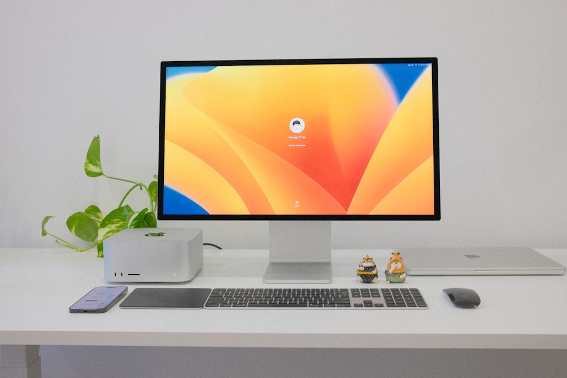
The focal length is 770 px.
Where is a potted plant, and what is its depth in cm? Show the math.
Position in the image: (111, 220)
Endpoints: (59, 244), (156, 175)
Span in the image = √((156 − 59)² + (244 − 175)²) = 119 px
Actual span ≈ 29.3 cm
Distance from the camera = focal length × actual span / span in the image = 770 × 29.3 / 119 = 189.6 cm
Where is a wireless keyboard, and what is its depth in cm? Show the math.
Position in the image: (317, 298)
Endpoints: (207, 300), (423, 298)
Span in the image = √((423 − 207)² + (300 − 298)²) = 216 px
Actual span ≈ 41.8 cm
Distance from the camera = focal length × actual span / span in the image = 770 × 41.8 / 216 = 149.0 cm
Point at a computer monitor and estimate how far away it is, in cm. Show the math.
Position in the image: (300, 148)
Endpoints: (160, 151), (436, 146)
Span in the image = √((436 − 160)² + (151 − 146)²) = 276 px
Actual span ≈ 59.8 cm
Distance from the camera = focal length × actual span / span in the image = 770 × 59.8 / 276 = 166.8 cm
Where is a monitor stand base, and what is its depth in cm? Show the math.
Position in the image: (298, 272)
Endpoints: (264, 273), (331, 272)
Span in the image = √((331 − 264)² + (273 − 272)²) = 67 px
Actual span ≈ 14.4 cm
Distance from the camera = focal length × actual span / span in the image = 770 × 14.4 / 67 = 165.5 cm
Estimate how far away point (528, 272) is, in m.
1.66
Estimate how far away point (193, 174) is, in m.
1.68
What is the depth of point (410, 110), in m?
1.65
